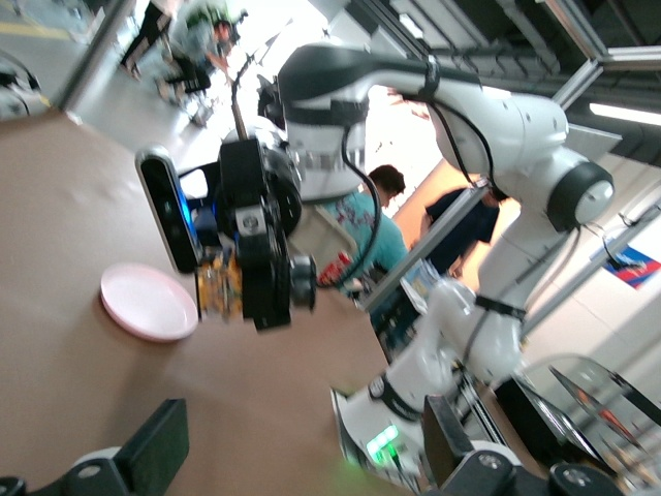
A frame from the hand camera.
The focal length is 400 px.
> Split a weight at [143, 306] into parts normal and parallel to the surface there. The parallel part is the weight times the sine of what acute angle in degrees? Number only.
1
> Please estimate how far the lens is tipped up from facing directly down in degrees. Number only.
76
